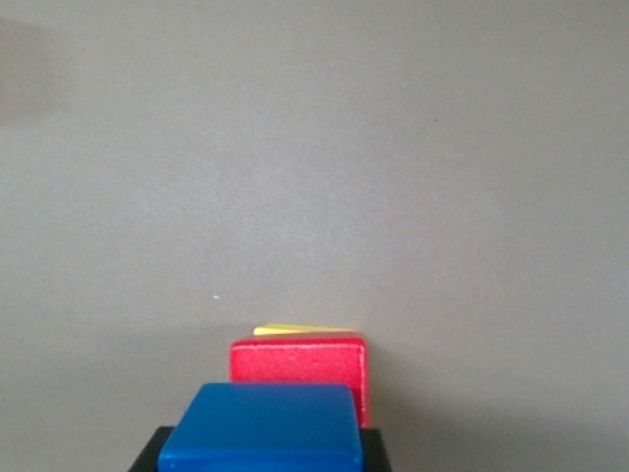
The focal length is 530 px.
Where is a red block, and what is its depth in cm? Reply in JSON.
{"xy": [297, 363], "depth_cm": 19.7}
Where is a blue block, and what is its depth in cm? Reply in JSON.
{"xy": [264, 460], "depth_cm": 13.5}
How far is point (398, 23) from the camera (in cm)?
29.5
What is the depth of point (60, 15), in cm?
31.2
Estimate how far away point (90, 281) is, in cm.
30.0
